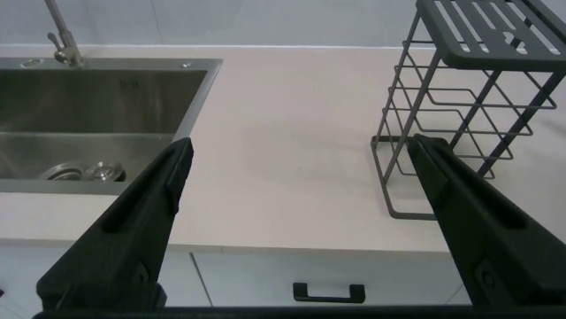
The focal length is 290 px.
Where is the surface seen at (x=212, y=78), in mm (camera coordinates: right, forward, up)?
(-145, 614, 183)

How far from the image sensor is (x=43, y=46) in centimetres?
74.3

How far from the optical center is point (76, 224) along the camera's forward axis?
0.355 m

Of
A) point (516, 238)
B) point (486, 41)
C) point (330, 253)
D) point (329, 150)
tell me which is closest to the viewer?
point (516, 238)

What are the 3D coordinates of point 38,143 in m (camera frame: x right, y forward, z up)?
(-0.598, 0.710, 0.051)

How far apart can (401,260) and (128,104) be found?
664mm

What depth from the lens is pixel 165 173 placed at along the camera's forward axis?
0.103m

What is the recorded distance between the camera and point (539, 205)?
1.233 feet

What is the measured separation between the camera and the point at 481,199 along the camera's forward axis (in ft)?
0.301

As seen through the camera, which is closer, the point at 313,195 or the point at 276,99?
the point at 313,195

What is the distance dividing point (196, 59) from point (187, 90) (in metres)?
0.082

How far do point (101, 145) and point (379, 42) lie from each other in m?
0.747

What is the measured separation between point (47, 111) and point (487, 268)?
895 mm

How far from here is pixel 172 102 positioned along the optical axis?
67.9 cm

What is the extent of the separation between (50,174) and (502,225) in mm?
788

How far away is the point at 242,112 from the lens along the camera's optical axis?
0.524m

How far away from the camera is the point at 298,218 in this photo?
361mm

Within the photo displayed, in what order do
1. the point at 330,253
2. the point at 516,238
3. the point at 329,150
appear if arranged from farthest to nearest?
the point at 329,150, the point at 330,253, the point at 516,238

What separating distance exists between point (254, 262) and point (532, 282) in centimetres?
33.0

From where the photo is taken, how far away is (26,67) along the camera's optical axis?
65.2cm

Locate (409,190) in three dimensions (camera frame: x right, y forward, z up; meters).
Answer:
(0.174, 0.388, -0.036)

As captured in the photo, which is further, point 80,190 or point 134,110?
point 134,110

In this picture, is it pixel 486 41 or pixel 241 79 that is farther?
pixel 241 79
